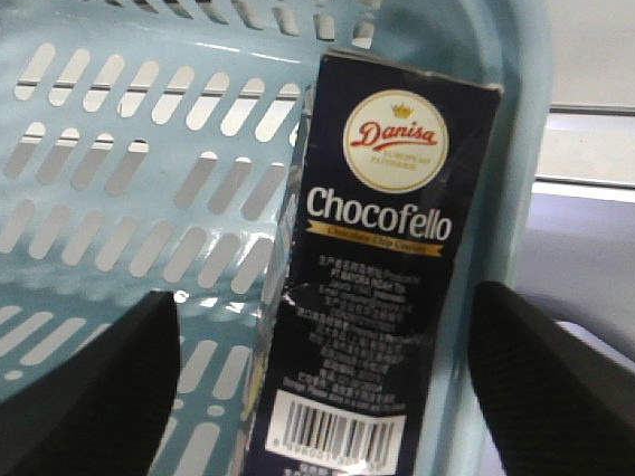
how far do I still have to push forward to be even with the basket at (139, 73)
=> About 17.9cm.
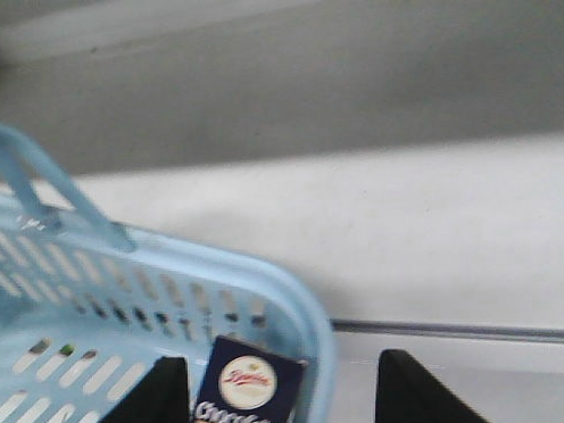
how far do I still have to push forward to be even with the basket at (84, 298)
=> About 23.5cm.
